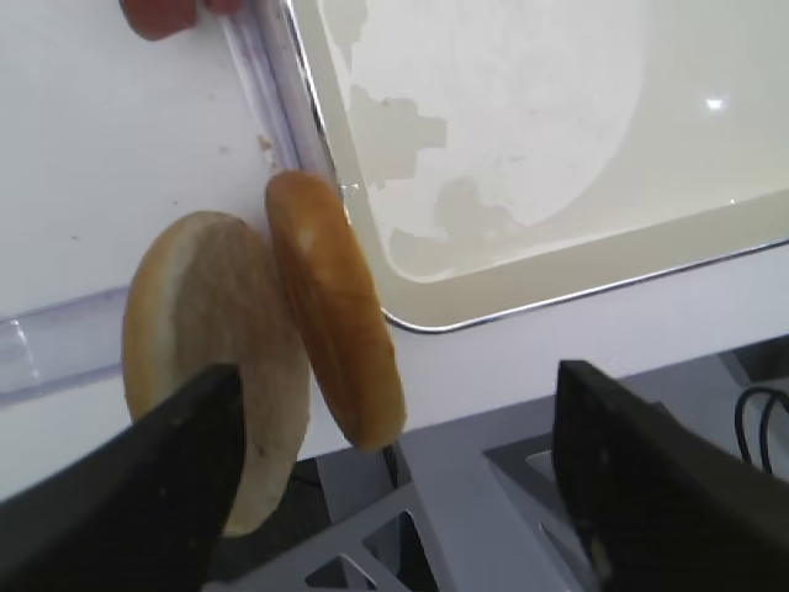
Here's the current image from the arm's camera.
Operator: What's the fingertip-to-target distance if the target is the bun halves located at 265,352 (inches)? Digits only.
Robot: 3.4
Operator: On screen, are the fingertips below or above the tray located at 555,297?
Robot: below
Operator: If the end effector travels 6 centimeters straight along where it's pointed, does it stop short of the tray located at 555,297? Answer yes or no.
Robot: yes
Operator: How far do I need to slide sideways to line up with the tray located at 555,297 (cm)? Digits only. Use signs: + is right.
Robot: +6.0
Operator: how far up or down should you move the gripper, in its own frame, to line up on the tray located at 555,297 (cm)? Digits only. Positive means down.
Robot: +2.4
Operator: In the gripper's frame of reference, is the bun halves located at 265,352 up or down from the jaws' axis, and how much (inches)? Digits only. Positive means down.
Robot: +1.0
